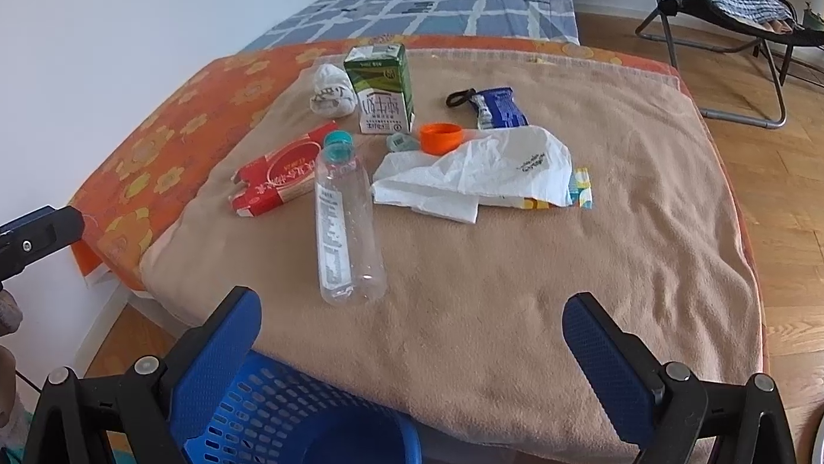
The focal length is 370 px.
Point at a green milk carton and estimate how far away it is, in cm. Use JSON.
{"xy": [382, 88], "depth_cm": 40.4}
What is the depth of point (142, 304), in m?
0.710
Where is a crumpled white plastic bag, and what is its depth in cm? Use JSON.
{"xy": [478, 168], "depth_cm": 33.3}
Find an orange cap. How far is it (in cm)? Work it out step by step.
Pixel: (439, 136)
Opposite edges: (419, 139), (463, 139)
Span in pixels = 463 - 419 = 44 px
Actual span ≈ 4.7 cm
Distance from the camera = focal length · actual span / span in pixels = 370 · 4.7 / 44 = 39.5 cm
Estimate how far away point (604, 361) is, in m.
0.077
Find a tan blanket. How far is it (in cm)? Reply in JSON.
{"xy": [524, 305], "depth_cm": 26.9}
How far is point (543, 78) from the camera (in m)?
0.495
